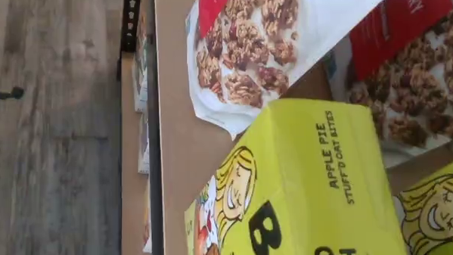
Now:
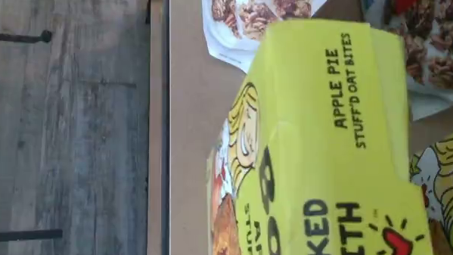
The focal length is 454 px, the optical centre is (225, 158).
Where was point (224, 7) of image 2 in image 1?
[210, 76]
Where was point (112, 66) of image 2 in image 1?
[83, 121]
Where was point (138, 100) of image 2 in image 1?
[110, 153]
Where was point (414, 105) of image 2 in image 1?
hidden
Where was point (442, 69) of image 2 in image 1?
[400, 128]
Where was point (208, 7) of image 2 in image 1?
[194, 76]
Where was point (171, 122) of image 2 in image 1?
[163, 179]
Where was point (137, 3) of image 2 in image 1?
[107, 60]
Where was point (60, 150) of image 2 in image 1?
[31, 205]
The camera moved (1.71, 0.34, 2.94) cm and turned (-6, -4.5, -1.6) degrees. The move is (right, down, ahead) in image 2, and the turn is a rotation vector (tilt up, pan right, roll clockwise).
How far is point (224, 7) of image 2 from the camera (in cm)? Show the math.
Same point in image 1: (210, 76)
Lens distortion: small
Without the rotation = (210, 76) rotated by (6, 4.5, 1.6) degrees = (249, 26)
Parallax in x = 249 - 224 = 25 px
Pixels from centre = 249 - 225 = 24 px
Depth = (focal length * move right - pixels from centre * move ahead) / parallax = (454 * 1.71 - 24 * 2.94) / 25 = (776.34 - 70.56) / 25 = 705.78 / 25 = 28.2 cm
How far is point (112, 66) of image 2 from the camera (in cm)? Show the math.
Same point in image 1: (83, 121)
Lens distortion: small
Without the rotation = (83, 121) rotated by (6, 4.5, 1.6) degrees = (121, 70)
Parallax in x = 121 - 112 = 9 px, too small to triangulate
Estimated depth ~ 109.6 cm
